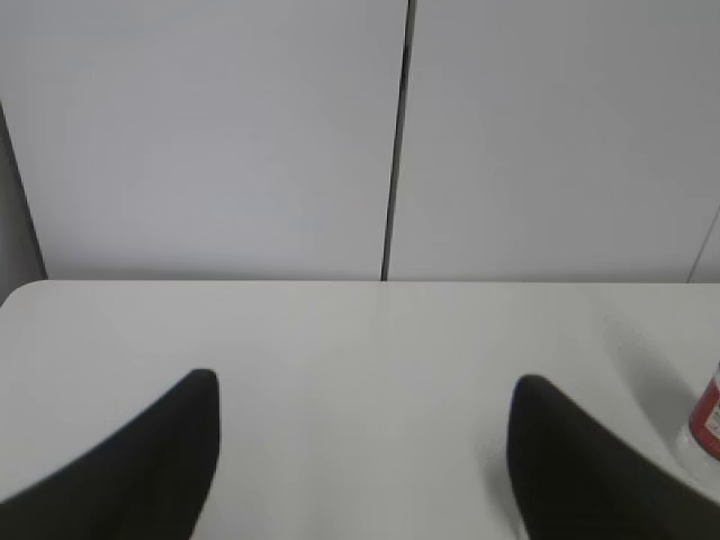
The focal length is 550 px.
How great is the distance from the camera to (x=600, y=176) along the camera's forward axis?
62.1 centimetres

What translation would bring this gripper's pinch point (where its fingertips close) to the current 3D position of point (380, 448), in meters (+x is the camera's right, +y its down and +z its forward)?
(0.015, 0.128, 0.331)

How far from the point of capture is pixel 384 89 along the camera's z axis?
555mm

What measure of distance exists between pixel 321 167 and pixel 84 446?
1.110 feet

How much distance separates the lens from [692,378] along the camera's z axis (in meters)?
0.55

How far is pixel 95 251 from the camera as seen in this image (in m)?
0.64

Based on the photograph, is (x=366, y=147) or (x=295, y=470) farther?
(x=366, y=147)

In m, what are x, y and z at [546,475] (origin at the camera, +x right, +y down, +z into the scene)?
(0.033, 0.040, 0.100)

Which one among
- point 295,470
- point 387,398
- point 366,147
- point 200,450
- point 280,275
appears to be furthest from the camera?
point 280,275

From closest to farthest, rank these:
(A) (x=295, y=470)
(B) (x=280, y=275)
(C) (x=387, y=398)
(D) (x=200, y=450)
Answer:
(D) (x=200, y=450)
(A) (x=295, y=470)
(C) (x=387, y=398)
(B) (x=280, y=275)

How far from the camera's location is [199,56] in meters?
0.53

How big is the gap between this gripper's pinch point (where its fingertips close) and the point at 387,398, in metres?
0.39

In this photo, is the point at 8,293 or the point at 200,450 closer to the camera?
the point at 200,450

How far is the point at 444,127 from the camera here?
0.58 metres

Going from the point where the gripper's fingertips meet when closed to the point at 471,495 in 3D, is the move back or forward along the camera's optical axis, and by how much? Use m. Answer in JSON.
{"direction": "forward", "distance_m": 0.301}

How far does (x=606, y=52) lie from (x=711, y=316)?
322 mm

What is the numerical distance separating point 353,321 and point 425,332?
0.08 metres

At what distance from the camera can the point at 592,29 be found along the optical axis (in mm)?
537

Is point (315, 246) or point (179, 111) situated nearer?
point (179, 111)

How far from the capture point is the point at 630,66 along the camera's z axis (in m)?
0.56

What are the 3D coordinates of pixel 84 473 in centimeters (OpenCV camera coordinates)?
(-3.9, 3.1, 7.9)

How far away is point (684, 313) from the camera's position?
2.079 ft

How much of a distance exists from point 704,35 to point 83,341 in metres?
0.67

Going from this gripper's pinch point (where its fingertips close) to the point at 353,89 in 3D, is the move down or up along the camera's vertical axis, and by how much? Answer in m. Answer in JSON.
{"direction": "up", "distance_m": 0.194}

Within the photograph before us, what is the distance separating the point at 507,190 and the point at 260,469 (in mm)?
391

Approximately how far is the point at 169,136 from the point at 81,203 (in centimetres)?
13.0

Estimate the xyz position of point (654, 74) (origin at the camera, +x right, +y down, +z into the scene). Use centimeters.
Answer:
(29.8, -17.9, 56.5)
